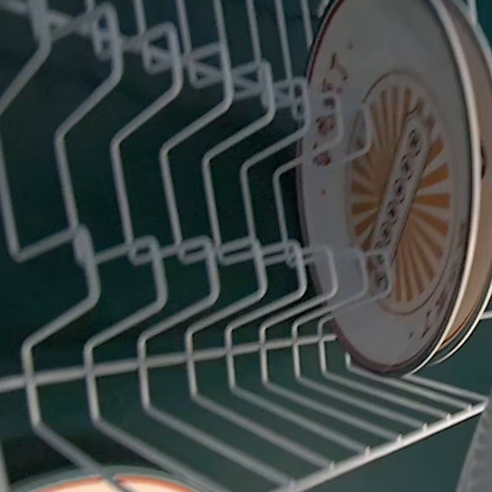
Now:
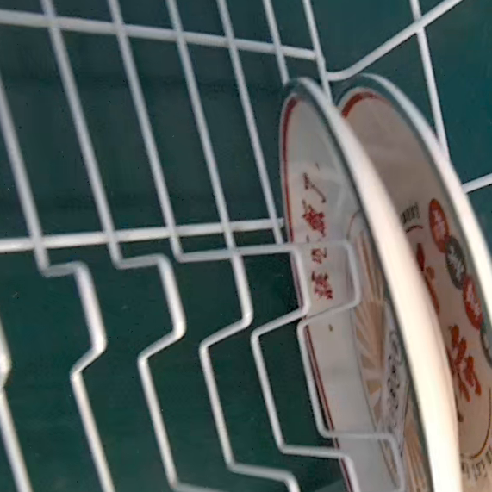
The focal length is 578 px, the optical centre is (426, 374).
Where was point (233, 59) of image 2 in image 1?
out of view
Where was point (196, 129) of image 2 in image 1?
[247, 16]
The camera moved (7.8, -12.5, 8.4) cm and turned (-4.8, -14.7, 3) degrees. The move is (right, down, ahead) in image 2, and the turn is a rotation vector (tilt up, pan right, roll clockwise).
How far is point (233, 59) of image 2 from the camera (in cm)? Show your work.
Same point in image 1: out of view, so can't triangulate
Depth ≈ 28.6 cm
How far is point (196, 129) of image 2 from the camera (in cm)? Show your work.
Same point in image 1: (247, 16)
Lens distortion: small, but non-square pixels can throw off triangulation
Depth ≈ 27.4 cm
